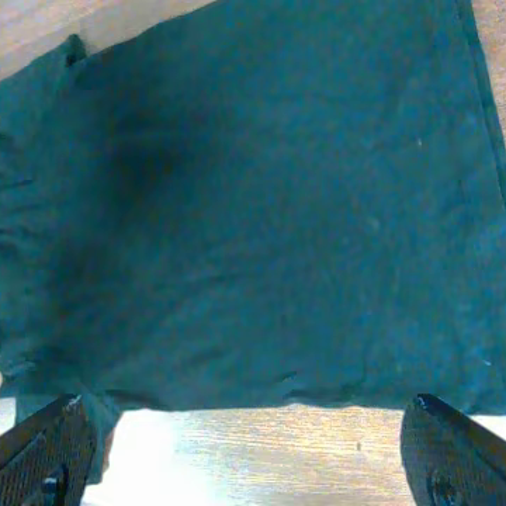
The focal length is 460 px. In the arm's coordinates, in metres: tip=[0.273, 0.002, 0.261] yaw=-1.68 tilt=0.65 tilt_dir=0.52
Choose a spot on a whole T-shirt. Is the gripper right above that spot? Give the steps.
Whole T-shirt: at (263, 211)
Where the gripper would land: (393, 326)
Offset right in the picture ~ -0.105 m
Offset up in the picture ~ 0.093 m
Picture right, in the arm's axes = (cos(yaw), sin(yaw)) = (cos(-1.68), sin(-1.68)) = (-0.109, -0.994)
Picture up, in the arm's axes = (-sin(yaw), cos(yaw)) = (0.994, -0.109)
Move = offset right * picture right + offset up * picture up = -0.105 * (-0.109, -0.994) + 0.093 * (0.994, -0.109) = (0.104, 0.094) m
Target = tip + move = (0.273, 0.002) + (0.104, 0.094) = (0.377, 0.096) m
Length of the move = sqrt(0.104**2 + 0.094**2) = 0.140 m
Lined up (within 0.02 m)? 0.140 >= 0.02, so no
